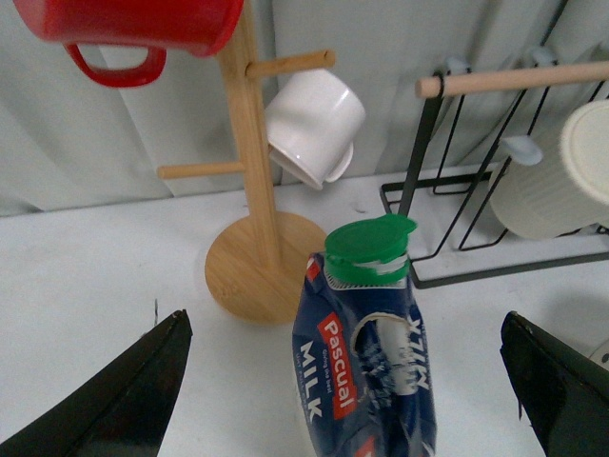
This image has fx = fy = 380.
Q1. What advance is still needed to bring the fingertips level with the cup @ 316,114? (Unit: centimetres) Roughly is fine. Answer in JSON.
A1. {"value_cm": 19}

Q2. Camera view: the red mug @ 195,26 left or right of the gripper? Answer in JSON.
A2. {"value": "left"}

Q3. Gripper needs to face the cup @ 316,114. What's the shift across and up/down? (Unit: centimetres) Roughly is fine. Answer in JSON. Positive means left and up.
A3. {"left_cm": 0, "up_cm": 1}

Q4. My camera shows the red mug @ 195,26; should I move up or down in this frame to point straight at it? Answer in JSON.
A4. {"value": "up"}

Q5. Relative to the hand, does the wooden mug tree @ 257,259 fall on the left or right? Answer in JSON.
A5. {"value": "left"}

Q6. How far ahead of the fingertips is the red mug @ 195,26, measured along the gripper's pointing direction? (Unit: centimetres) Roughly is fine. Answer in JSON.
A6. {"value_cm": 10}

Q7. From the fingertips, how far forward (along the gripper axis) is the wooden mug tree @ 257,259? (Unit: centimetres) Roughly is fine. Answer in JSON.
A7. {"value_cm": 23}

